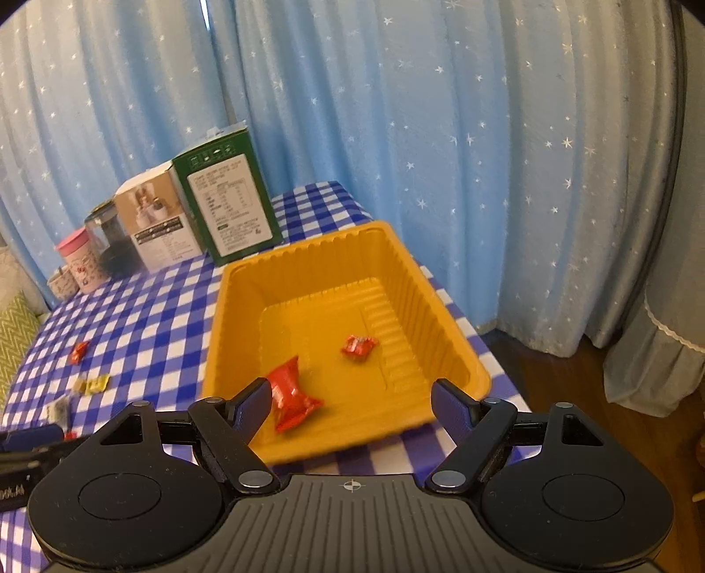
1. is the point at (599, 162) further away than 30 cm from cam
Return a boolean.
true
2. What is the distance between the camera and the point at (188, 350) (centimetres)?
38.3 cm, roughly.
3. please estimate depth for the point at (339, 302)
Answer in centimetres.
39.7 cm from the camera.
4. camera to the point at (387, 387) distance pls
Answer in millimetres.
It's about 294 mm away.
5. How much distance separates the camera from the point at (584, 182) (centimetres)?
Roughly 67.7 cm from the viewpoint.
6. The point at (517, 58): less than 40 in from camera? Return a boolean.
true
